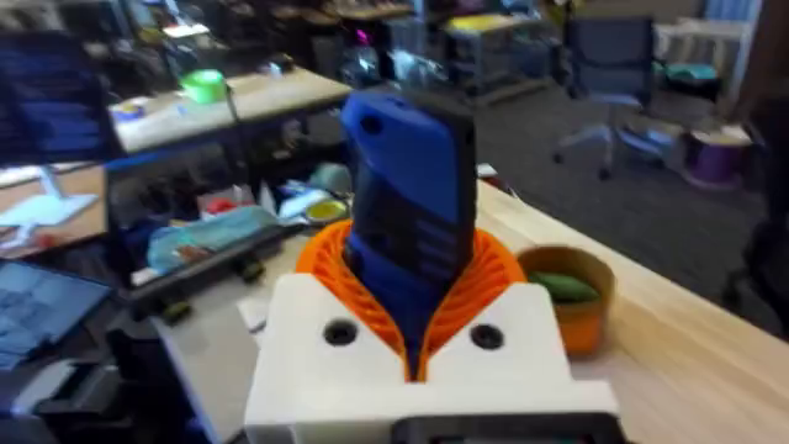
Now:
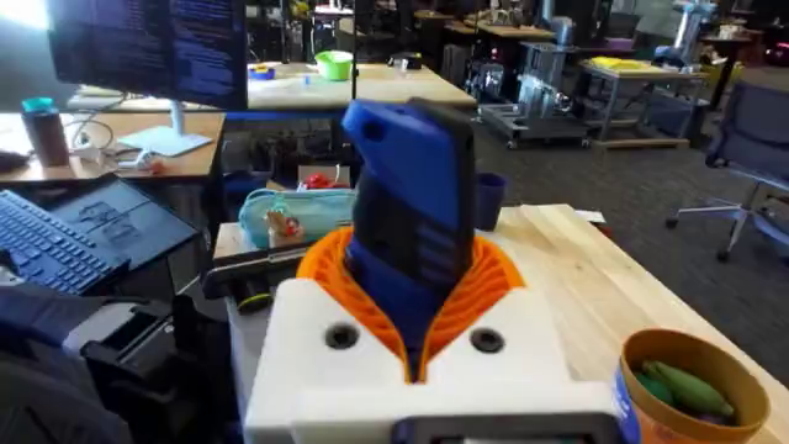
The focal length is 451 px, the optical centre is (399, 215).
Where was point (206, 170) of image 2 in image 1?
[102, 228]
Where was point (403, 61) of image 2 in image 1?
[272, 65]
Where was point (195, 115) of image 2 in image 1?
[71, 175]
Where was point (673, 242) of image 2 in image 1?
[562, 174]
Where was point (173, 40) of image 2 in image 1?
[18, 103]
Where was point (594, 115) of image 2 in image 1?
[468, 75]
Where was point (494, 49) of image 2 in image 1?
[360, 34]
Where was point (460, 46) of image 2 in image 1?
[326, 38]
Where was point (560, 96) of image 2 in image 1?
[434, 65]
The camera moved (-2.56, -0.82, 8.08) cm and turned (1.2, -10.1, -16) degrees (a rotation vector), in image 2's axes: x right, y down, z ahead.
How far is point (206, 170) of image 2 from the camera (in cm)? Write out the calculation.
In image 1: (102, 228)
Lens distortion: small
Corrected for the turn = (102, 228) rotated by (-1.2, 10.1, 16) degrees = (210, 171)
Parallax in x = 210 - 206 = 4 px, too small to triangulate
Depth ≈ 136.5 cm
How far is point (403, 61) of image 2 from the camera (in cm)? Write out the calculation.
In image 1: (272, 65)
Lens distortion: small
Corrected for the turn = (272, 65) rotated by (-1.2, 10.1, 16) degrees = (397, 62)
Parallax in x = 397 - 403 = -6 px, too small to triangulate
Depth ≈ 318.3 cm
